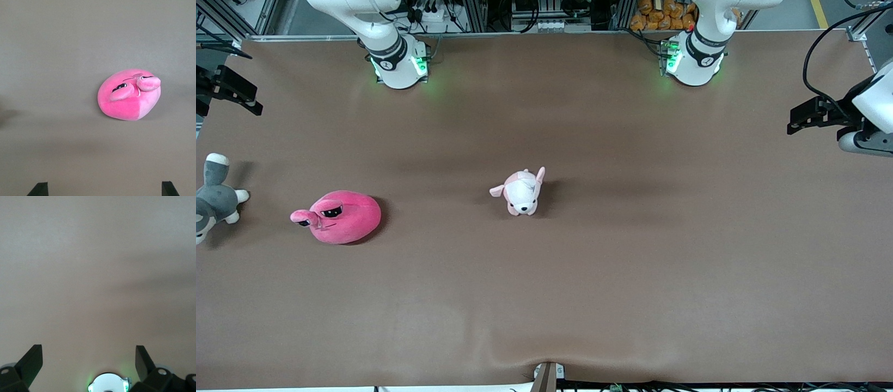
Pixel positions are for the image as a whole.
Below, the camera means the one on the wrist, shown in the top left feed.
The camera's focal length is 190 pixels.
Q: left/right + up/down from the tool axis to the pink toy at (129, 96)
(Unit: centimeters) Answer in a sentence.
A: It needs 4.2 cm to the right and 6.7 cm up.
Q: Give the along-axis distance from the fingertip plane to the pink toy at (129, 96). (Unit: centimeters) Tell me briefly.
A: Roughly 34.1 cm.
